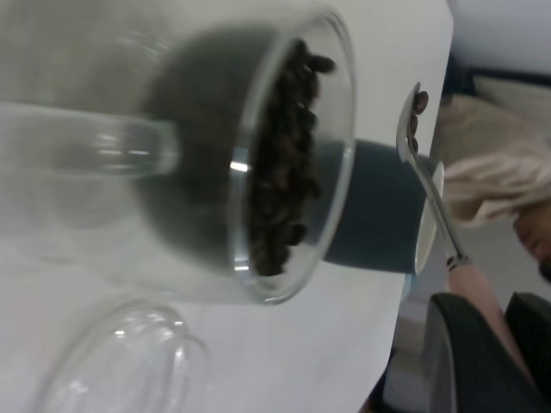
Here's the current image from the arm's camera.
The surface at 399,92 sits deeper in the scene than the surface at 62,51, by 43.9 cm.
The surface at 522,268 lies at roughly 158.1 cm from the camera.
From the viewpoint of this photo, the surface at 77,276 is 19.4 cm away.
